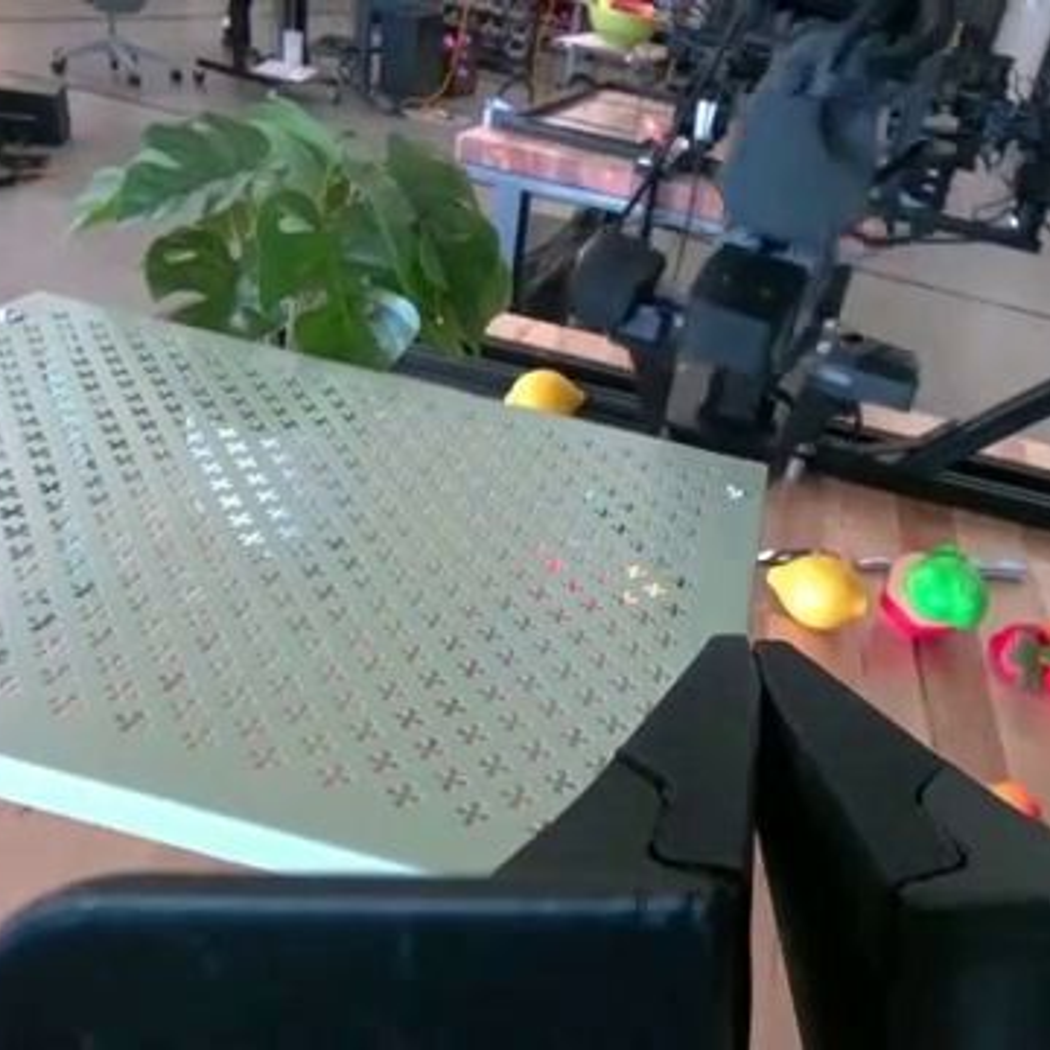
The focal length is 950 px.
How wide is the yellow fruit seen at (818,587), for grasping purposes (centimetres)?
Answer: 5 centimetres
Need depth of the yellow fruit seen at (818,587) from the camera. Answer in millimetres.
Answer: 545 millimetres
